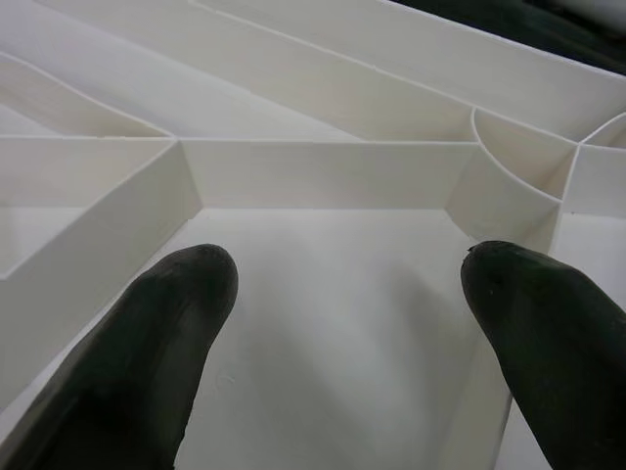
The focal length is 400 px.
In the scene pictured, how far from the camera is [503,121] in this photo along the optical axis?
0.155 metres

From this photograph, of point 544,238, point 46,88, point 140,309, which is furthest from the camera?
point 46,88

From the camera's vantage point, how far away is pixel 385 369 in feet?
0.413

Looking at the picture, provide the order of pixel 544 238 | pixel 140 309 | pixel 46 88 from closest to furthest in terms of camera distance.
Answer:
pixel 140 309 < pixel 544 238 < pixel 46 88

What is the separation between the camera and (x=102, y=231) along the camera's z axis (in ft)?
0.430

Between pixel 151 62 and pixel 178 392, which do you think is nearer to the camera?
pixel 178 392

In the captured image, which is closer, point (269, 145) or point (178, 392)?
point (178, 392)

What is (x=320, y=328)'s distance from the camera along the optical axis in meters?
0.134

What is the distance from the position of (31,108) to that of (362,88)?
0.526 ft

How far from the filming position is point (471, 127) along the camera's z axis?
15.2 cm

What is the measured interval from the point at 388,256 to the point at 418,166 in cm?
3.5

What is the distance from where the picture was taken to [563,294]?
6.8 cm

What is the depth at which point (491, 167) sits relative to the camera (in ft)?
0.456

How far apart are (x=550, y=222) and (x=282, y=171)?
92 millimetres

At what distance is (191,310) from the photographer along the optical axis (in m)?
0.072

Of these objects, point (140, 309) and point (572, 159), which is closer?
point (140, 309)

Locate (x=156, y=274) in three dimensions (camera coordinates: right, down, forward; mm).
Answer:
(-30, 8, 75)

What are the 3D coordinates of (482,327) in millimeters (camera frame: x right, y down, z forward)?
(40, 22, 95)

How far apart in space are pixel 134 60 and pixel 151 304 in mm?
225

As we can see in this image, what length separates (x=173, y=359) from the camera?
0.214 ft

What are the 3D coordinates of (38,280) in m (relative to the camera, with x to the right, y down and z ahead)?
(-0.082, 0.014, 0.116)

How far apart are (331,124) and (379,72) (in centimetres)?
3.7

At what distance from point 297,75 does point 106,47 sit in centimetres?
13.7
